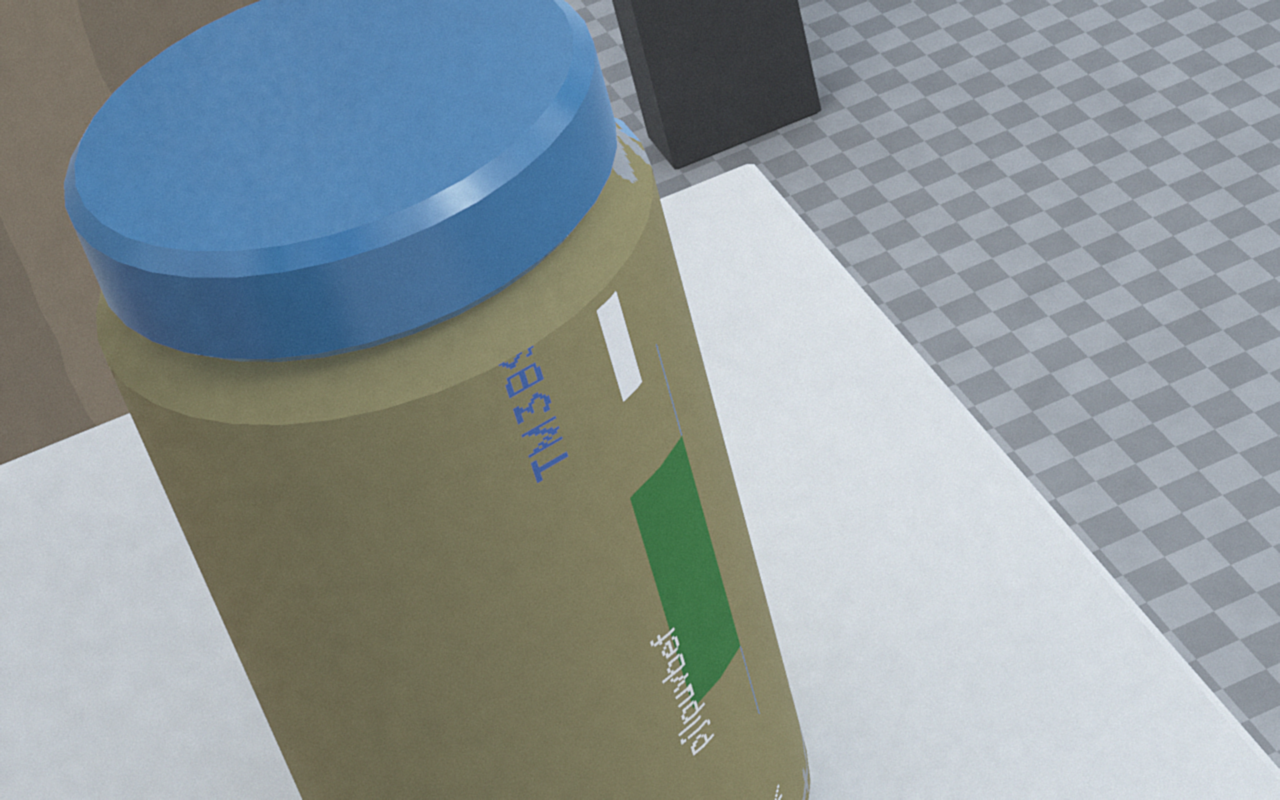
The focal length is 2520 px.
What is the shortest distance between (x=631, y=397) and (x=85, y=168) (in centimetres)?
6.8

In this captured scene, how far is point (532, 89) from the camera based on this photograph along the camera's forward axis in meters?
0.278

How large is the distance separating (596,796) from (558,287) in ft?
0.230

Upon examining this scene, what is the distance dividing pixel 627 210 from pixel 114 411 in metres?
0.481

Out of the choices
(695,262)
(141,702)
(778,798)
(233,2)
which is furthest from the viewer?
(233,2)

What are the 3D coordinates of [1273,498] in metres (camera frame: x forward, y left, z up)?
(1.734, -0.436, -0.068)

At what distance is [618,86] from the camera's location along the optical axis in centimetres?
237.5

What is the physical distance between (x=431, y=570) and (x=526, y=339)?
0.030 m

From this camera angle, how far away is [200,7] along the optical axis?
687 mm

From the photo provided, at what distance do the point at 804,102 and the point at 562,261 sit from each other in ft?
6.509

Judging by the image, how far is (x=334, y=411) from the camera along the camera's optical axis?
27.3cm

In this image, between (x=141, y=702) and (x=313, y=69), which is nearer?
(x=313, y=69)

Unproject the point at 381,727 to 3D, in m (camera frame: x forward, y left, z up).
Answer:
(0.304, 0.031, -0.039)

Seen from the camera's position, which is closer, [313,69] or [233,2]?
[313,69]

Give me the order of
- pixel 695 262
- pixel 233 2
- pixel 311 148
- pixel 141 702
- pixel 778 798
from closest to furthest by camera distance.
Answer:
1. pixel 311 148
2. pixel 778 798
3. pixel 141 702
4. pixel 695 262
5. pixel 233 2

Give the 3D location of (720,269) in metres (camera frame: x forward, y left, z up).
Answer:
(0.468, -0.015, 0.024)

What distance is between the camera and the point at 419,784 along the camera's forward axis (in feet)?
1.013

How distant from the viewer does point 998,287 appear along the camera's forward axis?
78.50 inches

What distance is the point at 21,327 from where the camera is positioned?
719 mm

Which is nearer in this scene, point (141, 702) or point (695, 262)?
point (141, 702)

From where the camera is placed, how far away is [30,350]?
0.723 metres

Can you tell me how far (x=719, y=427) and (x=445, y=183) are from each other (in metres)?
0.067

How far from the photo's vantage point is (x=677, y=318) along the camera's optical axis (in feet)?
0.983
